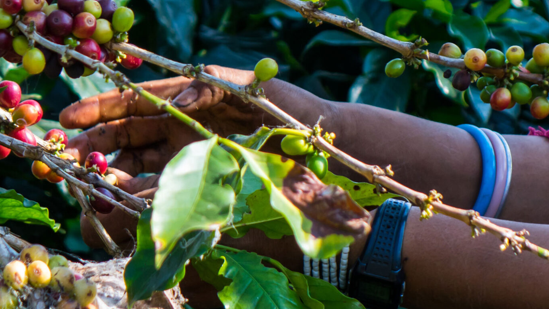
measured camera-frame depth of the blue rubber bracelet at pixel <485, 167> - 26in
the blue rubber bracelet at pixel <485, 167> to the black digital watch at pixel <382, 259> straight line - 6in
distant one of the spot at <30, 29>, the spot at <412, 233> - the spot at <412, 233>
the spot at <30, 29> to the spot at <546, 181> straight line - 17in
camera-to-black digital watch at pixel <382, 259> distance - 21in
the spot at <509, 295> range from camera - 20in
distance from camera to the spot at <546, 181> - 26in
